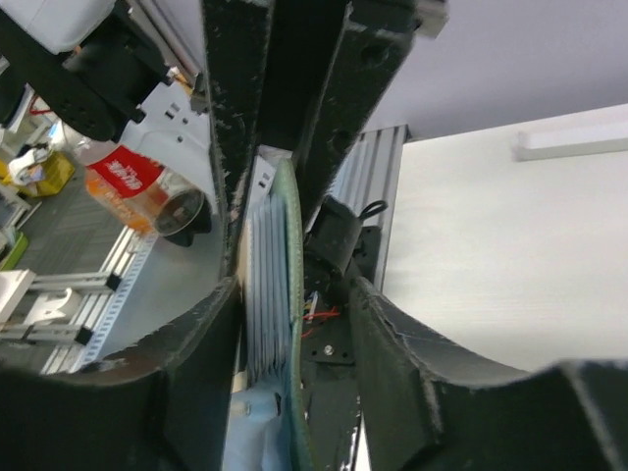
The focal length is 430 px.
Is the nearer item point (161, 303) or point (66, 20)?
point (66, 20)

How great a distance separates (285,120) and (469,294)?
1.305ft

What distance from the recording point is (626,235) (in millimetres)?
451

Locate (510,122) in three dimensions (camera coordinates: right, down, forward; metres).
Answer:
(0.299, -0.173, 0.654)

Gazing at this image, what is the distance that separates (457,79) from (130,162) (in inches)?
19.13

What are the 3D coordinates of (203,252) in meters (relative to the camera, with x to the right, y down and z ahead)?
(-0.191, 0.030, 0.728)

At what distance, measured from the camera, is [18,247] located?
2.81 meters

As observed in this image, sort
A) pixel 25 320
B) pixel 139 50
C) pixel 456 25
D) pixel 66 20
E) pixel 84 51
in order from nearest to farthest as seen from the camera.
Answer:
1. pixel 66 20
2. pixel 84 51
3. pixel 139 50
4. pixel 456 25
5. pixel 25 320

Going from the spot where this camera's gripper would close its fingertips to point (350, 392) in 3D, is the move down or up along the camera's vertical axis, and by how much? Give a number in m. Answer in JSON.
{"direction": "down", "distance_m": 0.155}

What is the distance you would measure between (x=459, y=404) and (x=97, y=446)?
0.147ft

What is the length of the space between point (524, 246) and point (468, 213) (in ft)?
0.27

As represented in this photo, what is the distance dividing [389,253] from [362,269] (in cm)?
4.2

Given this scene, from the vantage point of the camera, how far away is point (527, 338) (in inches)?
16.98

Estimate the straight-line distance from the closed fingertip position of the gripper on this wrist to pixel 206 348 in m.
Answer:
0.06

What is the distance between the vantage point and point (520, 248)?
1.613ft

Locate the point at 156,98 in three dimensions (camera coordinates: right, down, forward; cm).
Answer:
(-13.8, -12.0, 36.5)

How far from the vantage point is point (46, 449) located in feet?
0.14

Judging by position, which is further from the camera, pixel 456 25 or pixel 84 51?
pixel 456 25

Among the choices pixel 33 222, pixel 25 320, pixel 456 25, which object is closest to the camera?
pixel 456 25

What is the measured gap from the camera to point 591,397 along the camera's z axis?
3.4 cm

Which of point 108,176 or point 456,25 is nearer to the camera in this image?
point 456,25

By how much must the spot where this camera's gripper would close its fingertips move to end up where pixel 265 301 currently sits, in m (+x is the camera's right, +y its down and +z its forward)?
(-0.008, 0.004, -0.016)

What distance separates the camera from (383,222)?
0.60 m

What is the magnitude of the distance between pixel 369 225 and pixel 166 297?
35.7 centimetres

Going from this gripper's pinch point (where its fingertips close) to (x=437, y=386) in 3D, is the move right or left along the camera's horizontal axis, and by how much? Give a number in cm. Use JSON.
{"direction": "right", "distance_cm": 2.4}

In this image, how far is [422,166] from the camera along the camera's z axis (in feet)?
2.09

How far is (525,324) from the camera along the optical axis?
440 mm
